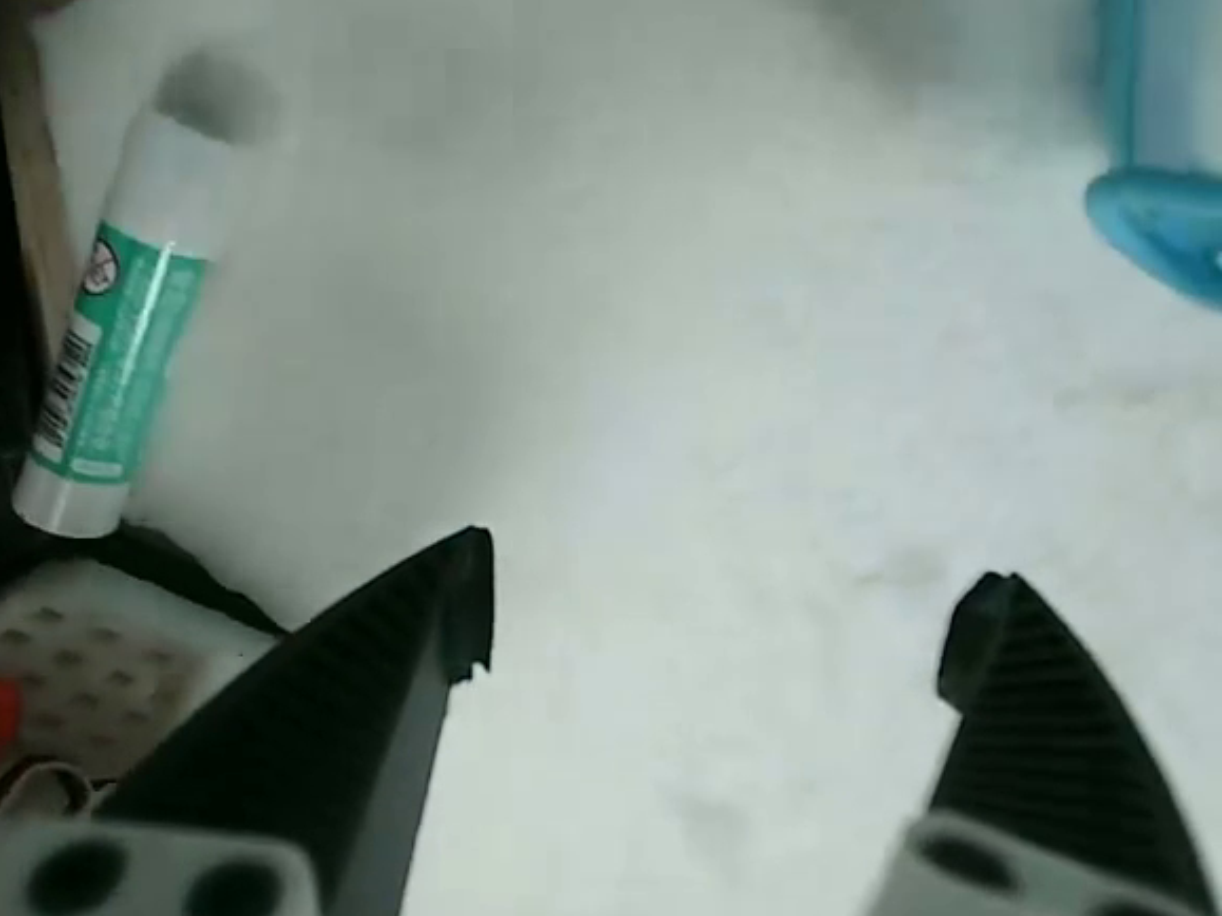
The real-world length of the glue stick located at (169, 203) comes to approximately 93 millimeters.
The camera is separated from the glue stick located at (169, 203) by 162 millimeters.
